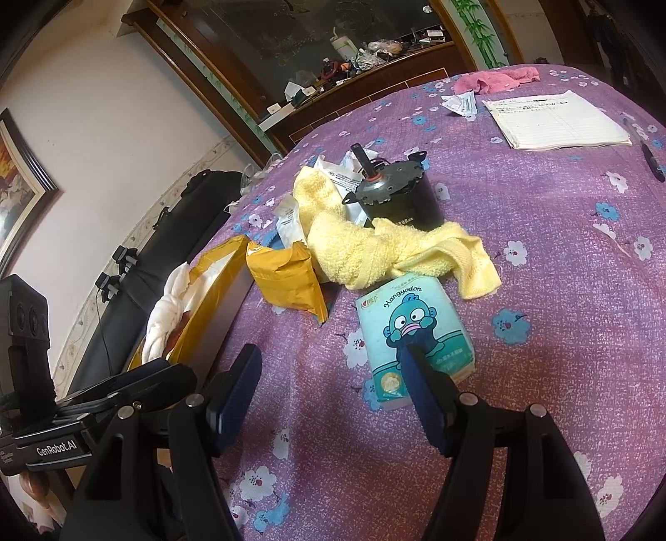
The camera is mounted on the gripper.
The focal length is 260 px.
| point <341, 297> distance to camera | 19.8 cm. |
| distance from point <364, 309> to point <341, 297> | 4.0 cm. |
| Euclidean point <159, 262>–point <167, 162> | 74.8 cm. |
